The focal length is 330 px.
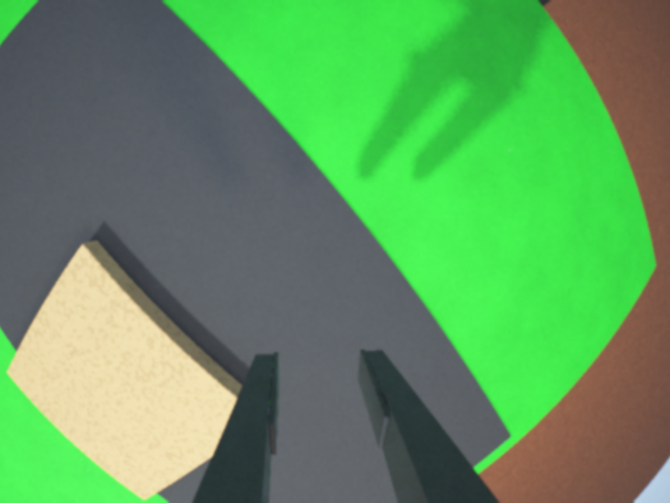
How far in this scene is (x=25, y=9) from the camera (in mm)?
148

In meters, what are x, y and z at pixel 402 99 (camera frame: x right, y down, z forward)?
(0.052, -0.109, 0.219)

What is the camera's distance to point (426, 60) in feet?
0.712

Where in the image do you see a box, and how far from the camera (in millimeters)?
[122,376], 192 millimeters

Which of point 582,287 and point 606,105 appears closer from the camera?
point 582,287

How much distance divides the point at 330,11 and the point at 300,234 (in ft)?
0.561

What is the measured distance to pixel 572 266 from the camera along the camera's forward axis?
0.865 ft

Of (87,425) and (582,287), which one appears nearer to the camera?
(87,425)

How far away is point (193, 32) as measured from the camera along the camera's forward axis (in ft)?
0.612

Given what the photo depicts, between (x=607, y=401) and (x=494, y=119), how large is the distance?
1.853 metres

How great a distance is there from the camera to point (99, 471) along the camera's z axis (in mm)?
222

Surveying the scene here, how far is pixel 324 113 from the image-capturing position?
0.212 meters

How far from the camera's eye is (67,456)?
214mm

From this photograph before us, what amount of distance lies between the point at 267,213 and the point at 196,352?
0.364 ft

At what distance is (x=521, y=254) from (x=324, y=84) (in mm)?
208

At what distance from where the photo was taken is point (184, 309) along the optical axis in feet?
0.700

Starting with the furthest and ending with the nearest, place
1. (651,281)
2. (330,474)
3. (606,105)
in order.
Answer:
(651,281) > (606,105) > (330,474)

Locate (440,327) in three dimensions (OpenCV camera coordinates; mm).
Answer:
(84, 59, 245)
